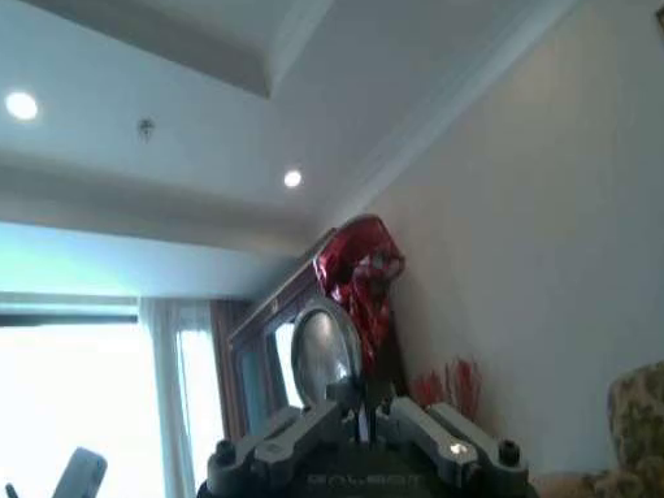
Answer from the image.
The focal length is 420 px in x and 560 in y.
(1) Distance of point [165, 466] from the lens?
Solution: Point [165, 466] sits 2.87 m from the camera.
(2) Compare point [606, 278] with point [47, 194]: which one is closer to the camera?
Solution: Comparing point [606, 278] with point [47, 194], the nearer to the camera is point [606, 278].
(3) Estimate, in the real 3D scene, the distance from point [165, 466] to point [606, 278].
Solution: distance from point [165, 466] to point [606, 278] is roughly 2.74 m
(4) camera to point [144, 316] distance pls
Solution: The depth of point [144, 316] is 3.07 m.
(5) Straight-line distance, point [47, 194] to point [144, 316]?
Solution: From point [47, 194] to point [144, 316] it is 1.13 m.
